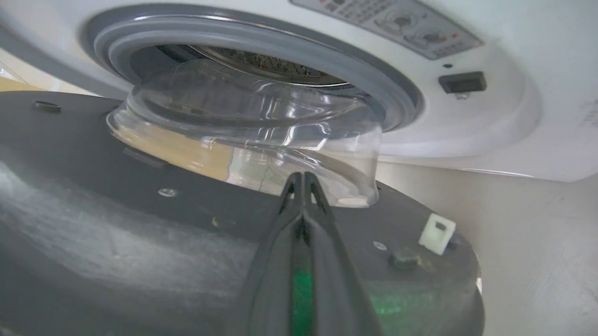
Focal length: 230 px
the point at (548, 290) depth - 15.6 in
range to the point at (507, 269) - 17.5 in
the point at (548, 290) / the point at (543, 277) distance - 1.0 in
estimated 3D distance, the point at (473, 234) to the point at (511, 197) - 4.3 in
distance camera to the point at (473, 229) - 19.4 in
